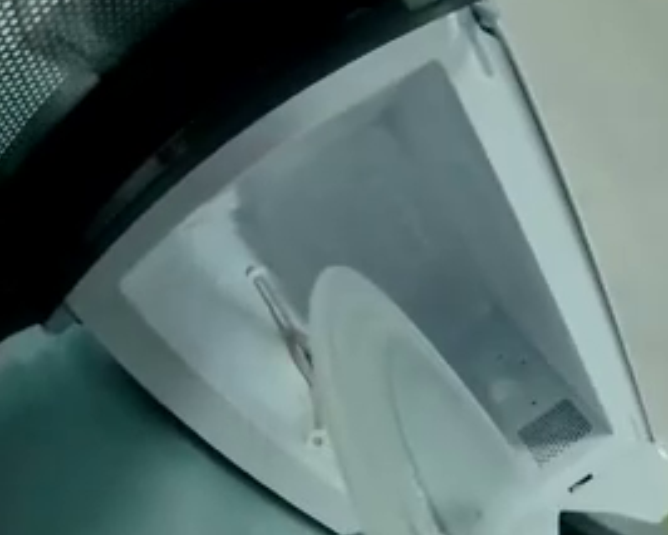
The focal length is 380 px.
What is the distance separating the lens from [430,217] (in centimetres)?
43.1

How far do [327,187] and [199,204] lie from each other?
265mm

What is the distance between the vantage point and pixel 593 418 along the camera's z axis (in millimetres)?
229

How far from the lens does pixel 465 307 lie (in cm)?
46.0

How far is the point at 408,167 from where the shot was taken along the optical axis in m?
0.42

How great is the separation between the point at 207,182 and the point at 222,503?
0.17m

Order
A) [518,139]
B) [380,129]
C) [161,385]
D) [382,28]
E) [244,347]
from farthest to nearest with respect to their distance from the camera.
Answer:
[380,129] > [244,347] > [161,385] > [518,139] > [382,28]

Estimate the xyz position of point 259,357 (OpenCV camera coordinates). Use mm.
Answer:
(-53, 61, 276)

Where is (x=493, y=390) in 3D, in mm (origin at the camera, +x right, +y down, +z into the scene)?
(150, 122, 339)

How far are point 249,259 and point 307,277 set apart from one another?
109 millimetres

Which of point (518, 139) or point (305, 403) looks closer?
point (518, 139)

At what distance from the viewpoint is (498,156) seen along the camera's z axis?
161mm

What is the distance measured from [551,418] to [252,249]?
31.1 cm

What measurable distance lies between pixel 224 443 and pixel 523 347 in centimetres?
29.4

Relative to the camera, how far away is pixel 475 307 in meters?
0.46

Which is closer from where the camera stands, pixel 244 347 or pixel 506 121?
pixel 506 121

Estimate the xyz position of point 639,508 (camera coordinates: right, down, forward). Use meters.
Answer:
(0.219, 0.190, 0.190)

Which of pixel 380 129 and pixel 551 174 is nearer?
pixel 551 174

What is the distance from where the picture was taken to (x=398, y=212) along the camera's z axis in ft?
1.43

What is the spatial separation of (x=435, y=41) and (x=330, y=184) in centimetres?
28.4

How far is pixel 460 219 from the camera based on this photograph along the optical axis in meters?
0.41

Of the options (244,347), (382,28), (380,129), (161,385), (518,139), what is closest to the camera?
(382,28)

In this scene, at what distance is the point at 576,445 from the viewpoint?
22.4cm
